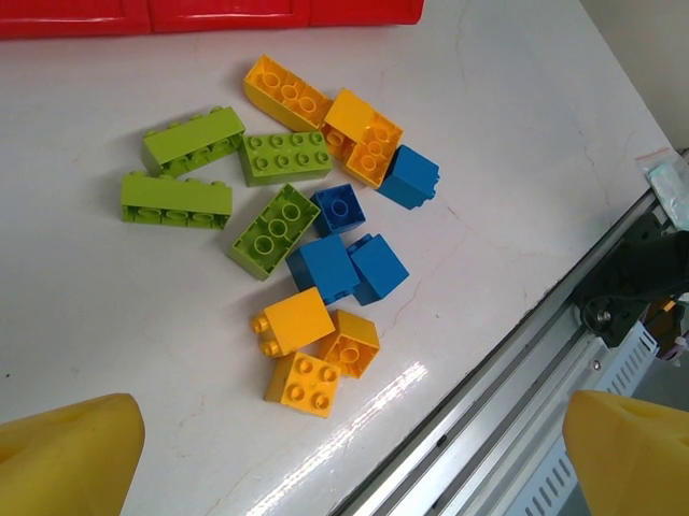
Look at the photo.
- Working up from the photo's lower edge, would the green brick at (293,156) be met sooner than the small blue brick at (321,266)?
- no
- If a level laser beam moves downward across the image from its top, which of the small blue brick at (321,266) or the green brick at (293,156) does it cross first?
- the green brick
